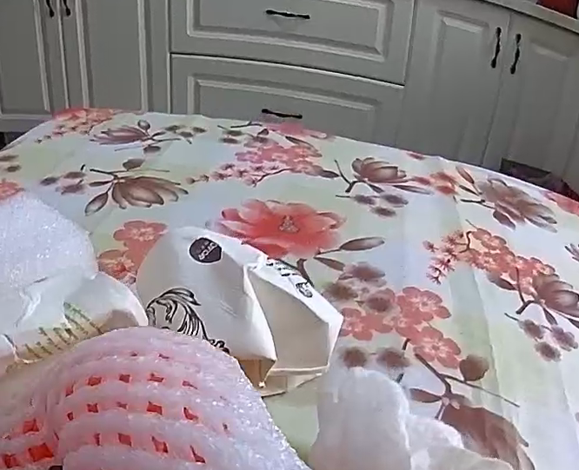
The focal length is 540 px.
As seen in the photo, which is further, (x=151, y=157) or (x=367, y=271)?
(x=151, y=157)

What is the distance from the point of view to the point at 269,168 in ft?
1.367

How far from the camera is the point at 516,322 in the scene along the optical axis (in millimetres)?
290

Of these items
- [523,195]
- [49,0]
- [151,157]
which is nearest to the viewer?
[151,157]

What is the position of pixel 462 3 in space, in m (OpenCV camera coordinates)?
(0.550, -0.701, 1.455)

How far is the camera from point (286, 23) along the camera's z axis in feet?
5.135

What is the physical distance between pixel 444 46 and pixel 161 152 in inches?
53.30

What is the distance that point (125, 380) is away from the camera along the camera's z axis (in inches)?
3.94

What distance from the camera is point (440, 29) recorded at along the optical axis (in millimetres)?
1504

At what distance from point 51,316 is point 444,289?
0.218m

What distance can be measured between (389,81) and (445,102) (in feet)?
0.605

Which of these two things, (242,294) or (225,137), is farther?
(225,137)

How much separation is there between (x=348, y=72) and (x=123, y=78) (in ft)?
2.402

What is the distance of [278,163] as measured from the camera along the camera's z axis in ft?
1.403

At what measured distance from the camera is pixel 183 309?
194 millimetres

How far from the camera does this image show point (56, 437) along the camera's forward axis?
0.325 feet

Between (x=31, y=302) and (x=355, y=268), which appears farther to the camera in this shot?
(x=355, y=268)

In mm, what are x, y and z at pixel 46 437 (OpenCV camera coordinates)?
(-52, 43, 101)

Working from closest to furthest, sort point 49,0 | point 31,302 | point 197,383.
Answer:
1. point 197,383
2. point 31,302
3. point 49,0

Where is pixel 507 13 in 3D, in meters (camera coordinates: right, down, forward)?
(0.691, -0.685, 1.440)

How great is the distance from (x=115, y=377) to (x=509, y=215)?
0.387 metres

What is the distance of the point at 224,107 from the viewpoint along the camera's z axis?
67.79 inches

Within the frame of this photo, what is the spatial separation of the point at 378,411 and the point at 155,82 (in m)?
1.710
